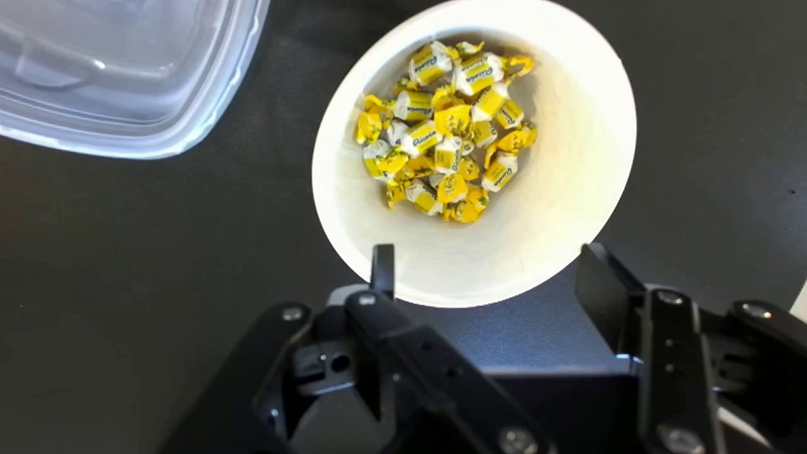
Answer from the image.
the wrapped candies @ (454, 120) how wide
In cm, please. 10.4 centimeters.
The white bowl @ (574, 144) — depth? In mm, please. 261 millimeters.
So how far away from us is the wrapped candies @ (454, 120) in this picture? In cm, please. 25.3 centimeters.
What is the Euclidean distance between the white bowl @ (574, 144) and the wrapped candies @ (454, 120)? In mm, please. 70 millimeters.
